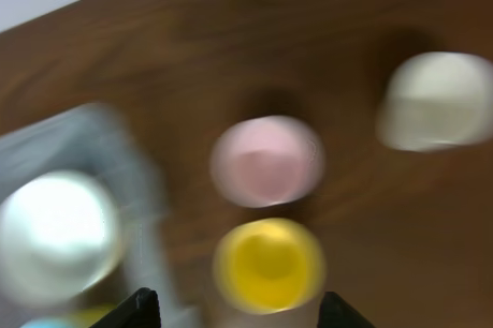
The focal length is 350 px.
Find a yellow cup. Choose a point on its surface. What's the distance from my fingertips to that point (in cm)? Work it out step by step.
Where the fingertips would meet: at (233, 319), depth ≈ 9.5 cm
Yellow cup: at (269, 264), depth ≈ 31.6 cm
Ahead = object depth − fingertip depth = 31.6 − 9.5 = 22.1 cm
Right of the fingertips ≈ 3.2 cm
Down from the fingertips ≈ 3.1 cm
Distance = √(ahead² + right² + down²) = √(22.1² + 3.2² + 3.1²) = 22.5 cm
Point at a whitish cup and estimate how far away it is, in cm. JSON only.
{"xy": [444, 101], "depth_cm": 31.6}
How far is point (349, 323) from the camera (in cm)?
7.6
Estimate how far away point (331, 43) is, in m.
0.38
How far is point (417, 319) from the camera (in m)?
0.34
